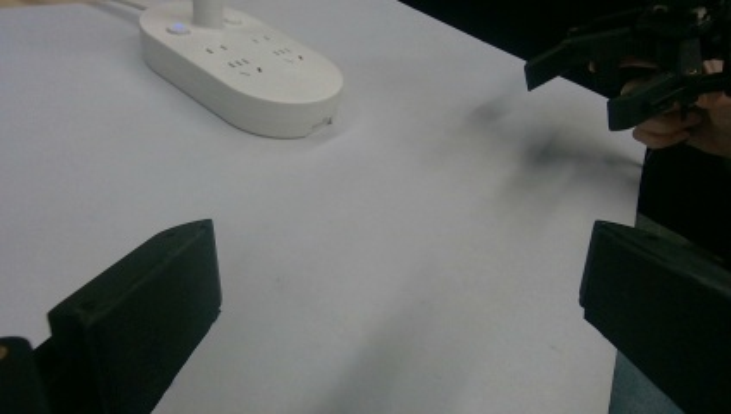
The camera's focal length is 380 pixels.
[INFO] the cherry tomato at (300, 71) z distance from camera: Can't see any cherry tomato
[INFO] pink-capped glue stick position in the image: Can't see any pink-capped glue stick
[INFO] sensor-to-spot at (88, 66) distance: 27.7 cm
[INFO] round button position in the image: (180, 28)
[INFO] the spot at (345, 237) camera distance: 22.3 cm
